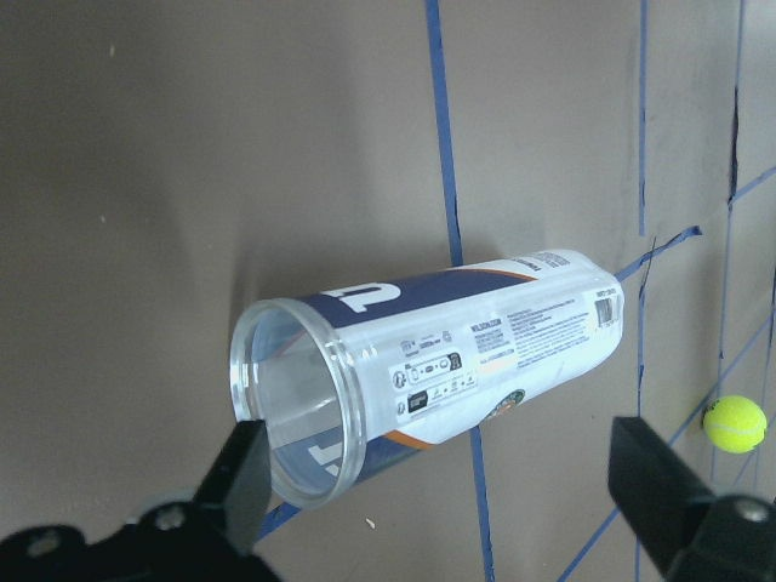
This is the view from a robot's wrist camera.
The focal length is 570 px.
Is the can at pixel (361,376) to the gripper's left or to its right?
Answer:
left
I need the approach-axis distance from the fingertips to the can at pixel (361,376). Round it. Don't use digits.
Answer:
three centimetres
